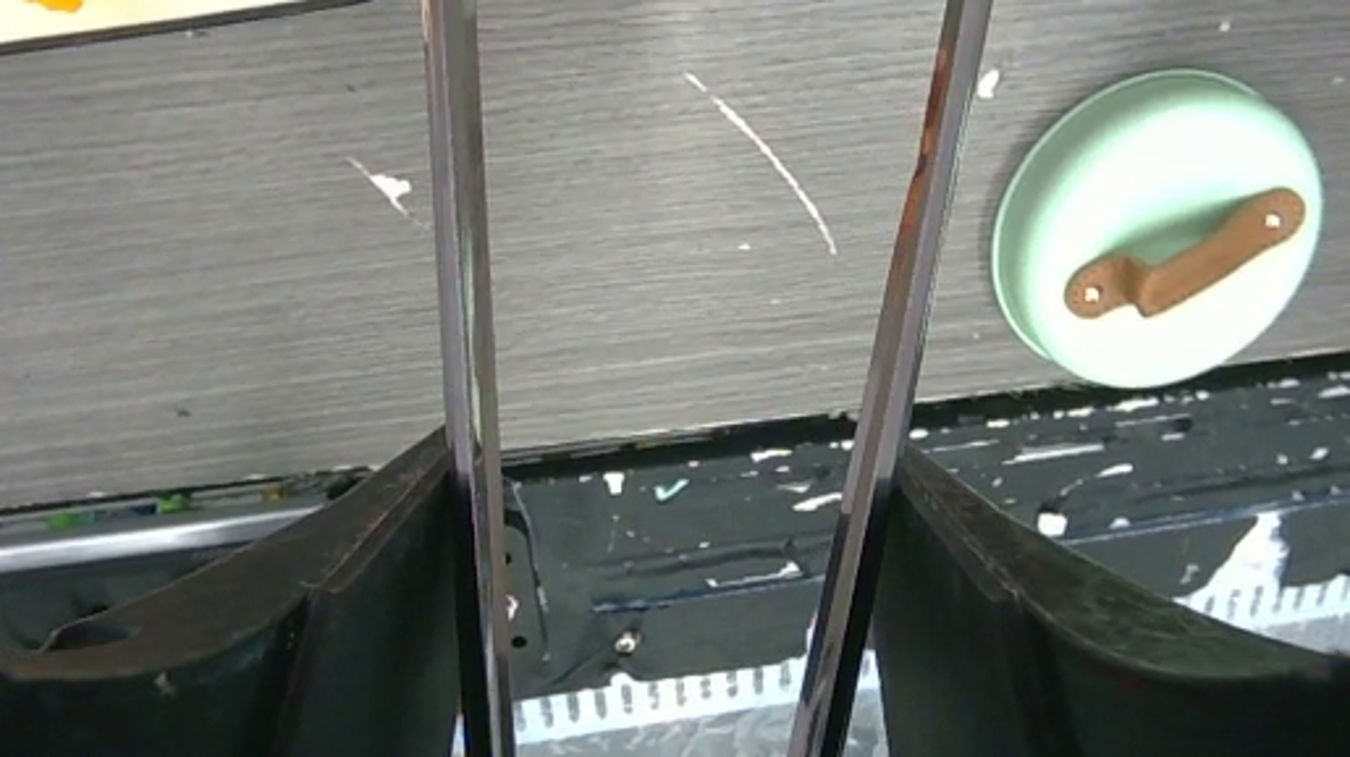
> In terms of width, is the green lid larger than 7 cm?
yes
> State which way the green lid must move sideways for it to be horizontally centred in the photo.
left
